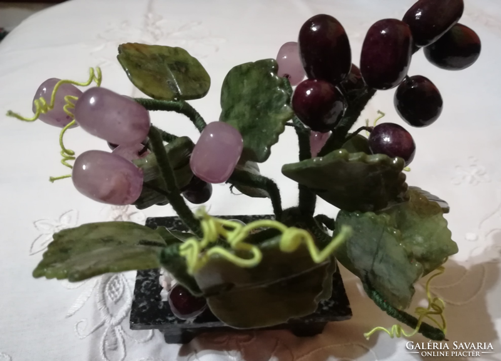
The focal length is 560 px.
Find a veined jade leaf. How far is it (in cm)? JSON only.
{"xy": [263, 288], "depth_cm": 15.4}
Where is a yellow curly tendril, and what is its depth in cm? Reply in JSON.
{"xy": [238, 242], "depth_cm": 13.0}
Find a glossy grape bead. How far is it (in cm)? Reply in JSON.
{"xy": [112, 116], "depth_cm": 13.9}
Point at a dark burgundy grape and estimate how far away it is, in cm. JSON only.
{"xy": [324, 49], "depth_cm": 14.1}
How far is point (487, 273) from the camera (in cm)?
26.0
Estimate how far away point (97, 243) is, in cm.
15.3
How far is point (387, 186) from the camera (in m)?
0.148
